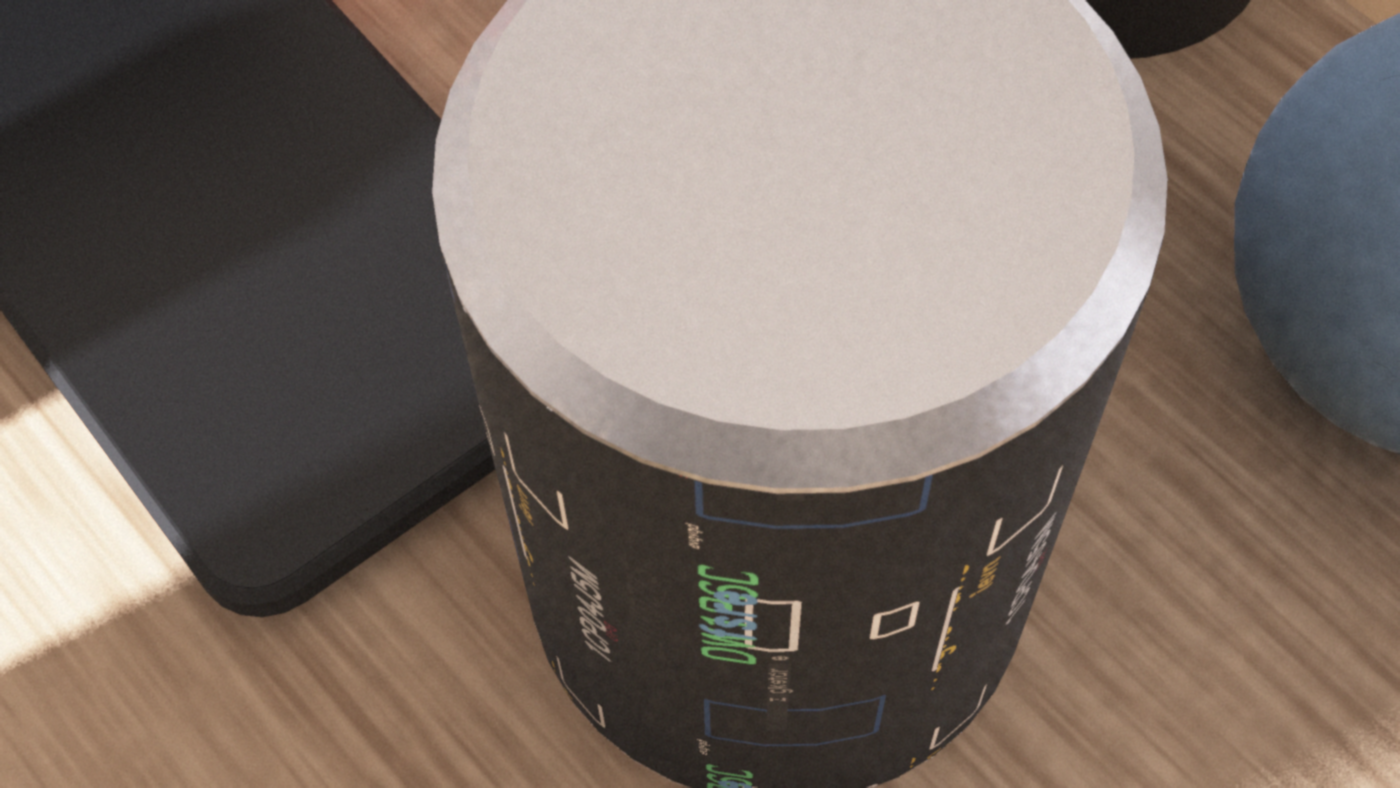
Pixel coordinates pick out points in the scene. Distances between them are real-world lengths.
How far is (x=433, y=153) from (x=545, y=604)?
100mm

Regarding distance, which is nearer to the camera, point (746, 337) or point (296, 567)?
point (746, 337)

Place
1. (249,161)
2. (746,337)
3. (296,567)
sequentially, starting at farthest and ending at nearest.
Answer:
(249,161)
(296,567)
(746,337)

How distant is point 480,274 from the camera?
181 millimetres

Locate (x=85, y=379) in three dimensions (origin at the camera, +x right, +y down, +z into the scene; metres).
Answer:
(-0.095, -0.002, 0.292)

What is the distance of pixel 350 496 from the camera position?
0.923ft

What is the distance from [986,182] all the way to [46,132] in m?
0.191

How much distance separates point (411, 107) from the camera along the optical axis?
31.6cm

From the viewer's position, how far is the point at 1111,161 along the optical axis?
7.27 inches

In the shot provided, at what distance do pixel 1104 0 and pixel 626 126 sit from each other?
15.3cm

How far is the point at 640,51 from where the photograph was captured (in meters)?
0.192

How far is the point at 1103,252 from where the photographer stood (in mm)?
180

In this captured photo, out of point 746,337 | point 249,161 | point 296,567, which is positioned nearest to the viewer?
point 746,337

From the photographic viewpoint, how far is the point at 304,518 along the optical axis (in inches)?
11.02

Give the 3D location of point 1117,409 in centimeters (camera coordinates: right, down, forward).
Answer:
(6.6, 0.2, 29.6)

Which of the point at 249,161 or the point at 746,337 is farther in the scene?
the point at 249,161

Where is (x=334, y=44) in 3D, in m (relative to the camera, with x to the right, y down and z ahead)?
(-0.063, -0.060, 0.322)

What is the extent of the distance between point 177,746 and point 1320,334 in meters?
0.171

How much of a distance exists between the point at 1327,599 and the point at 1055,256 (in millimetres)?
125

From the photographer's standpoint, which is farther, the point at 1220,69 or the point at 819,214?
the point at 1220,69

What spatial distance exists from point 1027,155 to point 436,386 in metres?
0.130

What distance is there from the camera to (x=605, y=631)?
224 mm

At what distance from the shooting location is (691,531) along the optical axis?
0.185m
